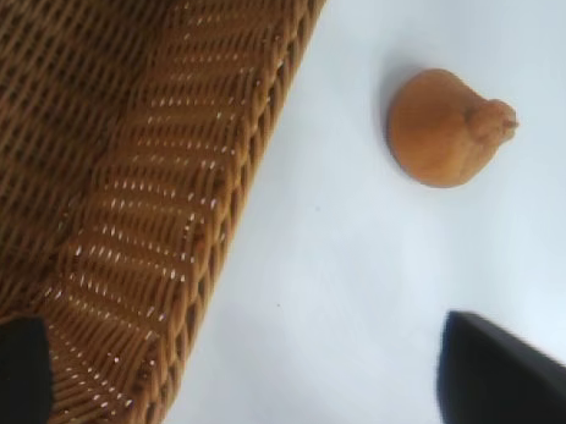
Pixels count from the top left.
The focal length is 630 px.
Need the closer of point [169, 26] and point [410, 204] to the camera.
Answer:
point [169, 26]
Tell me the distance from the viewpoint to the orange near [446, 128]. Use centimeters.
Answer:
42.9cm
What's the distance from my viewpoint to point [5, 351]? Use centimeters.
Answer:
10.1cm
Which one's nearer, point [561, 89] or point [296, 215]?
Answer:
point [296, 215]
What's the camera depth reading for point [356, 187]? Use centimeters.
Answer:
43.0cm
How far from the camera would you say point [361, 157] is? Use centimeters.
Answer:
43.2cm
